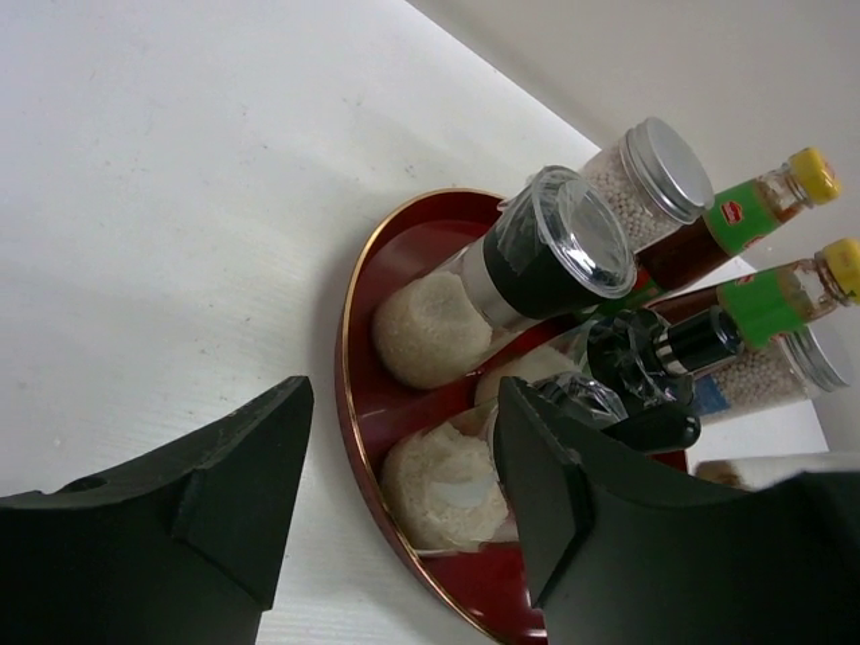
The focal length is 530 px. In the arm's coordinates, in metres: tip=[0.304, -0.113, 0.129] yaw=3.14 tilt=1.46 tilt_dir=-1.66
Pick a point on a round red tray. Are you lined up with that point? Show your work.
Round red tray: at (481, 585)
Where the gripper would land if lowered vertically: (250, 480)
Offset right in the picture ~ 0.130 m
Offset up in the picture ~ -0.035 m
Picture right, in the arm's axes = (cos(yaw), sin(yaw)) = (cos(3.14), sin(3.14)) = (-1.000, 0.002)
Picture up, in the arm's axes = (-sin(yaw), cos(yaw)) = (-0.002, -1.000)
Move = offset right * picture right + offset up * picture up = 0.130 * (-1.000, 0.002) + (-0.035) * (-0.002, -1.000) = (-0.130, 0.035) m
Goal = tip + move = (0.304, -0.113) + (-0.130, 0.035) = (0.174, -0.078) m
Distance to move = sqrt((-0.130)**2 + 0.035**2) = 0.135 m
Lined up (within 0.02 m)? 0.135 >= 0.02, so no
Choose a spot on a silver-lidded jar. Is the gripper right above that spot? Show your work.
Silver-lidded jar: at (649, 175)
Where the gripper would land if lowered vertically: (250, 480)
Offset right in the picture ~ 0.119 m
Offset up in the picture ~ 0.133 m
Picture right, in the arm's axes = (cos(yaw), sin(yaw)) = (cos(3.14), sin(3.14)) = (-1.000, 0.002)
Picture up, in the arm's axes = (-sin(yaw), cos(yaw)) = (-0.002, -1.000)
Move = offset right * picture right + offset up * picture up = 0.119 * (-1.000, 0.002) + 0.133 * (-0.002, -1.000) = (-0.119, -0.133) m
Goal = tip + move = (0.304, -0.113) + (-0.119, -0.133) = (0.185, -0.246) m
Distance to move = sqrt((-0.119)**2 + (-0.133)**2) = 0.178 m
Lined up (within 0.02 m)? 0.178 >= 0.02, so no
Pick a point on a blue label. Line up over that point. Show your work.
Blue label: at (708, 402)
Where the gripper would land if lowered vertically: (250, 480)
Offset right in the picture ~ 0.257 m
Offset up in the picture ~ 0.071 m
Picture right, in the arm's axes = (cos(yaw), sin(yaw)) = (cos(3.14), sin(3.14)) = (-1.000, 0.002)
Picture up, in the arm's axes = (-sin(yaw), cos(yaw)) = (-0.002, -1.000)
Move = offset right * picture right + offset up * picture up = 0.257 * (-1.000, 0.002) + 0.071 * (-0.002, -1.000) = (-0.257, -0.070) m
Goal = tip + move = (0.304, -0.113) + (-0.257, -0.070) = (0.047, -0.183) m
Distance to move = sqrt((-0.257)**2 + (-0.070)**2) = 0.266 m
Lined up to begin with (within 0.02 m)? 0.266 >= 0.02, so no
